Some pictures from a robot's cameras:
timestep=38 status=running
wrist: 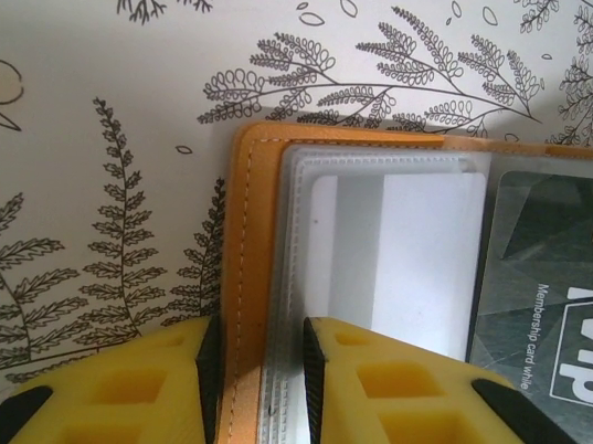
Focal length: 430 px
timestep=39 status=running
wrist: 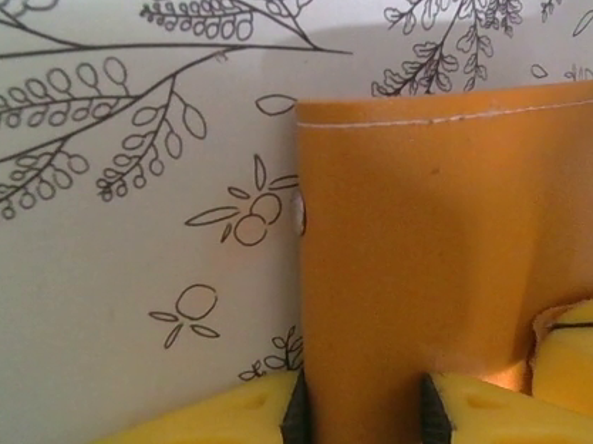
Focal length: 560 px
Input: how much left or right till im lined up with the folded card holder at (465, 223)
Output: 1.5 cm right.
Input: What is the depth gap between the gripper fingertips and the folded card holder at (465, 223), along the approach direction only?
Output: 0.7 cm.
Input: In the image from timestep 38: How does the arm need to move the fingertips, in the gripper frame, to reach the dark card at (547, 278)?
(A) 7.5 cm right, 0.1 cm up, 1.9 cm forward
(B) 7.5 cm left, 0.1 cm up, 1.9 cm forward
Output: (A) 7.5 cm right, 0.1 cm up, 1.9 cm forward
